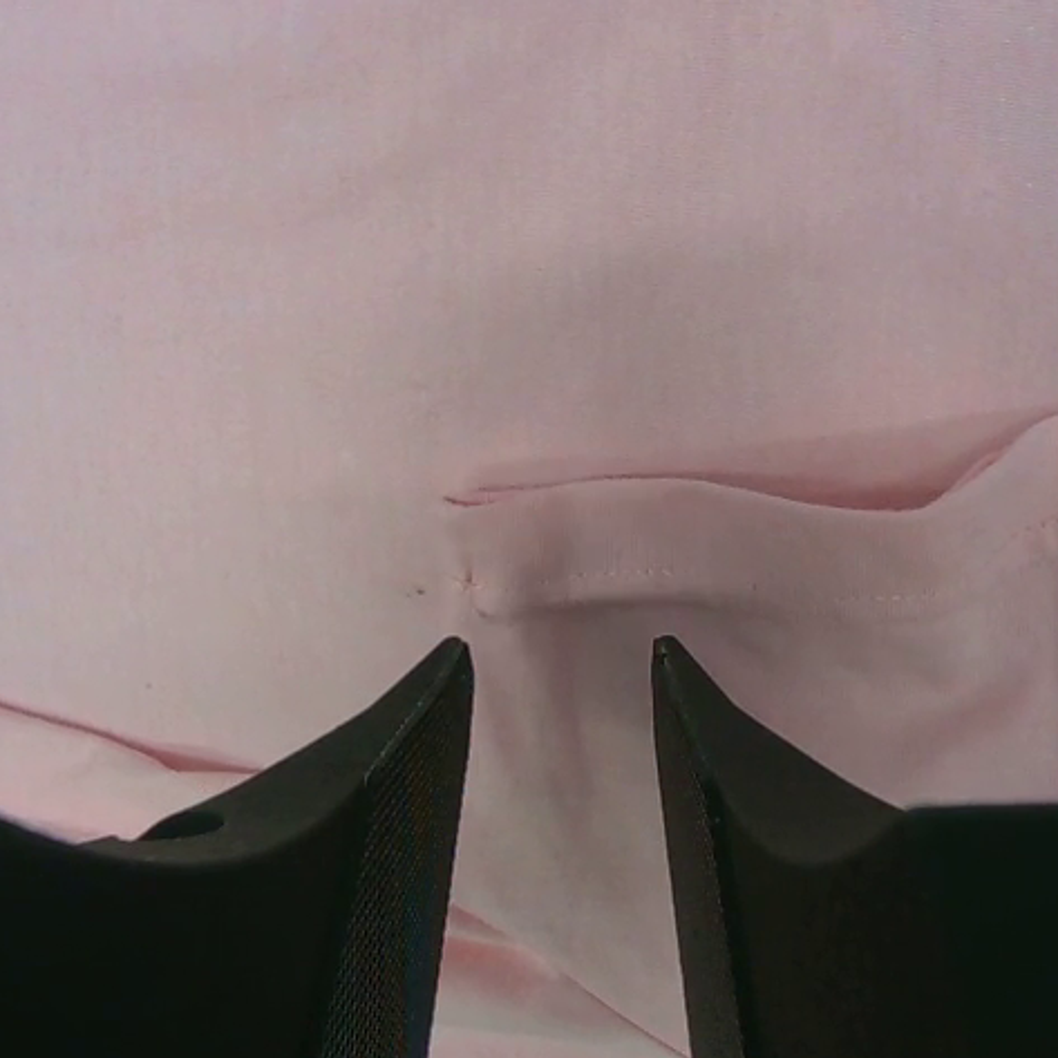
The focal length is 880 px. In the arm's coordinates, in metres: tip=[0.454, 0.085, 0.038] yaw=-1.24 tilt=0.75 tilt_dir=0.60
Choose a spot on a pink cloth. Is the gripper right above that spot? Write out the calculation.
Pink cloth: at (544, 269)
Going straight down, the gripper lands at: (587, 627)
Offset right in the image ≈ -0.007 m
Offset up in the image ≈ 0.066 m
Image right, in the arm's axes = (cos(yaw), sin(yaw)) = (cos(-1.24), sin(-1.24)) = (0.325, -0.946)
Image up, in the arm's axes = (-sin(yaw), cos(yaw)) = (0.946, 0.325)
Move = offset right × image right + offset up × image up = -0.007 × (0.325, -0.946) + 0.066 × (0.946, 0.325) = (0.060, 0.028) m
Goal = tip + move = (0.454, 0.085) + (0.060, 0.028) = (0.514, 0.113) m
Distance to move = √(0.060² + 0.028²) = 0.066 m
Lined up (within 0.02 m)? 0.066 ≥ 0.02, so no
